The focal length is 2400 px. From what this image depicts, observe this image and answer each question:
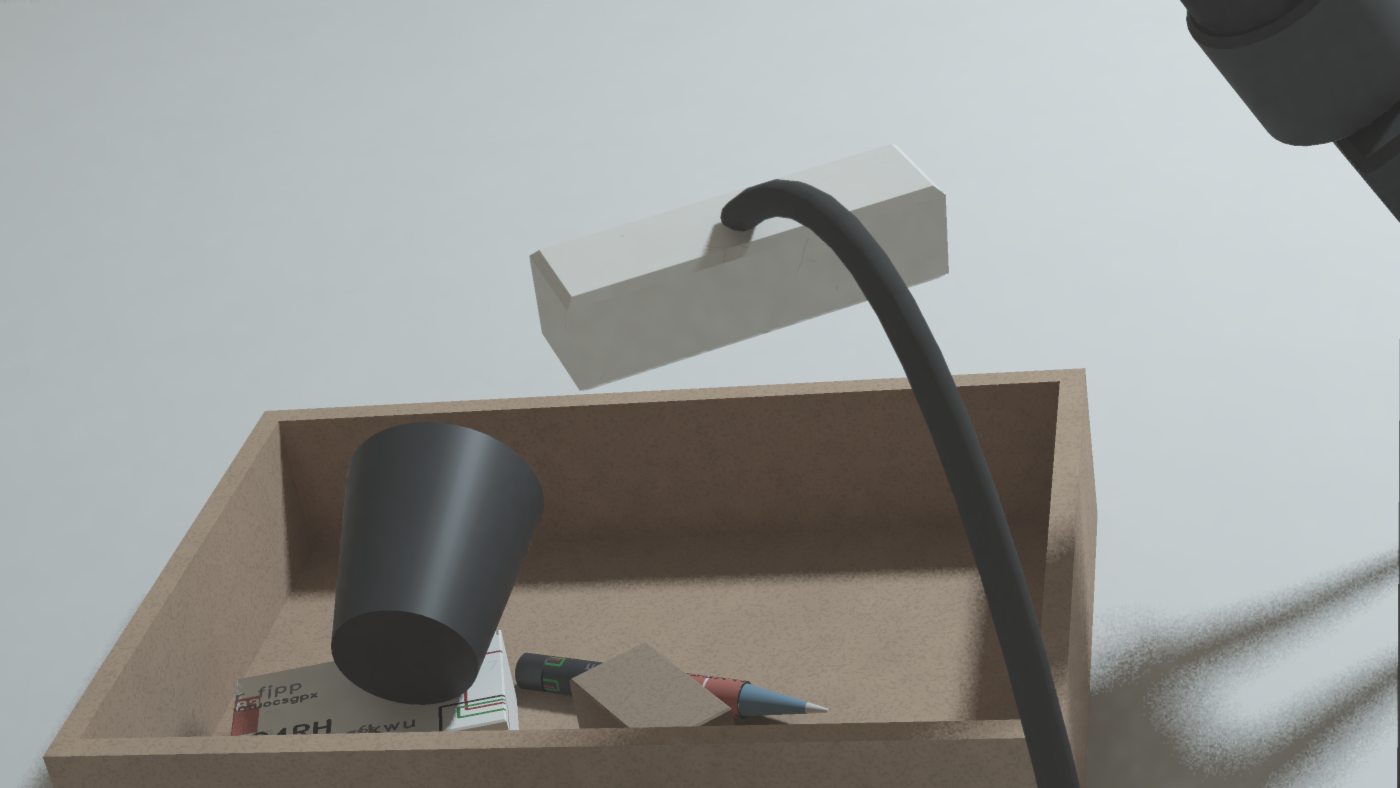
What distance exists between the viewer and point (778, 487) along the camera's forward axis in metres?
1.084

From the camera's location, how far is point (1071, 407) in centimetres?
101.2

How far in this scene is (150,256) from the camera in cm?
149.8

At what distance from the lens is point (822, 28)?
167.2 centimetres

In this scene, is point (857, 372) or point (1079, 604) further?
point (857, 372)

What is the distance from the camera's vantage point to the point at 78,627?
112.3 centimetres

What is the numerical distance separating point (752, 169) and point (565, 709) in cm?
55.2

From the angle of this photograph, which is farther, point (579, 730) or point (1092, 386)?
point (1092, 386)

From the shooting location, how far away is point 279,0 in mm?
1916

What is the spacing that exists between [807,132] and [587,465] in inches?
18.78

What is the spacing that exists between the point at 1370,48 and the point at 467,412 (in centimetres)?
43.8

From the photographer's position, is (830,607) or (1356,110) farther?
(830,607)

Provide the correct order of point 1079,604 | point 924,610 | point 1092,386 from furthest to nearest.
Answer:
point 1092,386 > point 924,610 > point 1079,604

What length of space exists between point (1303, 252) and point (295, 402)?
1.780 ft

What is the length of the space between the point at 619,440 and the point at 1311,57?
372 millimetres

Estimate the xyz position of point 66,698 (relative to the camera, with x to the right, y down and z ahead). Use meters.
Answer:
(-0.283, 0.136, 1.071)

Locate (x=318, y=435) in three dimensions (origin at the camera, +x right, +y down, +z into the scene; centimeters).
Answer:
(-17.7, 1.9, 111.2)

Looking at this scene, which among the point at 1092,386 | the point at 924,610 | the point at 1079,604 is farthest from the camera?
the point at 1092,386

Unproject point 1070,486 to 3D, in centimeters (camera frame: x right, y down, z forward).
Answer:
(14.8, 3.7, 95.7)

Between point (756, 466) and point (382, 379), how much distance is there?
0.979 feet

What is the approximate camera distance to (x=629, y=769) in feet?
2.809

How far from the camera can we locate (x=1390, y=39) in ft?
2.822

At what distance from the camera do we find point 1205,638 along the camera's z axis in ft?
3.219
